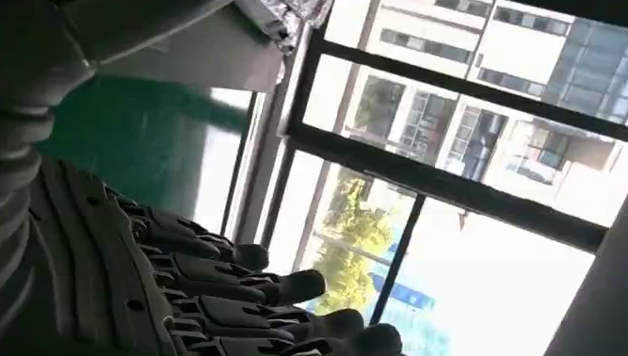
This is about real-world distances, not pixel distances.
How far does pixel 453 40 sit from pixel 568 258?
57.16 inches

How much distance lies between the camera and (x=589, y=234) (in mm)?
2248

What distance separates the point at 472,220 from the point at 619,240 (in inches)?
29.48

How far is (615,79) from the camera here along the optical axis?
2.167 metres

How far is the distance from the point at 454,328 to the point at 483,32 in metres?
1.869

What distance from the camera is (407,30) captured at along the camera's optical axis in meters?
2.515

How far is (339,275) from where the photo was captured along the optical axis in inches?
114.10

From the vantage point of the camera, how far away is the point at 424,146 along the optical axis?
2.527 m

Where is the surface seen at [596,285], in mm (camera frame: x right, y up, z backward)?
(1493, -571, -2124)

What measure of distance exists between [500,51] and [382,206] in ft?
3.803

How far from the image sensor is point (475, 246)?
8.361 ft

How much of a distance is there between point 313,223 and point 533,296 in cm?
147.7

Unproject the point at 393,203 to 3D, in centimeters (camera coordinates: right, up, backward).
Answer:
(51.7, -17.1, -267.1)

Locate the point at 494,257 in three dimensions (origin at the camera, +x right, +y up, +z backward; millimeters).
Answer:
(1125, -496, -2518)

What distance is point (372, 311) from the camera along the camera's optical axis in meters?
2.849

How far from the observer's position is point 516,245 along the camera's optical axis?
246.1cm

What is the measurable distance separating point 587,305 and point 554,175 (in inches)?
28.45

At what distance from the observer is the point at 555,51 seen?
225.4 centimetres
